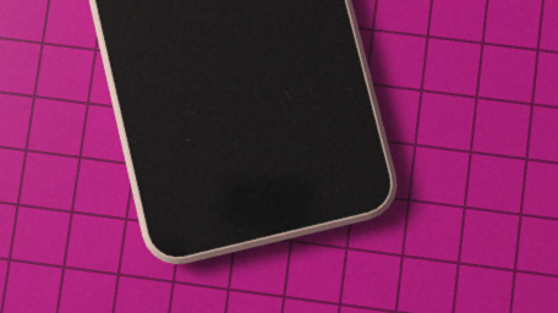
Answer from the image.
Prompt: I'd like the distance from the camera to the phone at column 235, row 82. No need to be exact.
Response: 216 millimeters

Prompt: Please compute the straight-line distance between the spot at column 225, row 240 and the phone at column 235, row 82. No need to be exact.
Response: 44 millimeters

Prompt: Please report the distance between the lens and the spot at column 409, row 296. No need to be exact.
Response: 221 millimeters

Prompt: How far from the camera would you say the spot at column 225, row 240 is? No need to be exact.
Response: 213 millimeters

Prompt: Find the depth of the spot at column 296, row 247. No need to be exact.
Response: 221 millimeters

